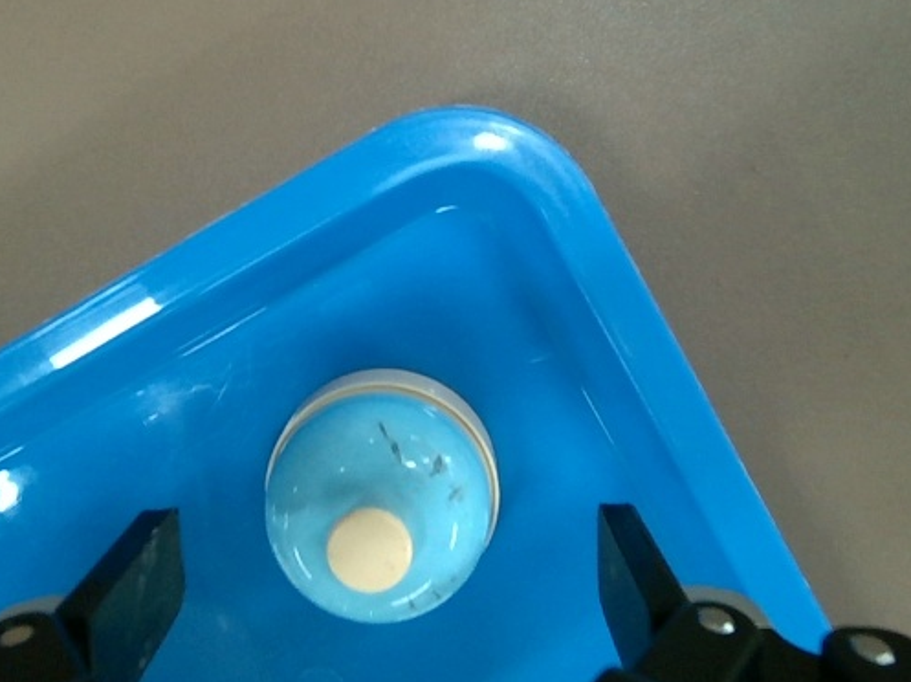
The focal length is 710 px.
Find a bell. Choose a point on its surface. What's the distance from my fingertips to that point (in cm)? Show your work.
Where the fingertips would meet: at (388, 519), depth ≈ 16.4 cm
Bell: at (384, 499), depth ≈ 16.7 cm
Forward = object depth − fingertip depth = 16.7 − 16.4 = 0.3 cm
Right of the fingertips ≈ -0.1 cm
Down from the fingertips ≈ -0.4 cm
Straight-line distance = √(forward² + right² + down²) = √(0.3² + (-0.1)² + (-0.4)²) = 0.5 cm
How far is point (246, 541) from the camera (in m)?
0.21
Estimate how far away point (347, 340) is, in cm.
20.3
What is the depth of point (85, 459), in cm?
20.6
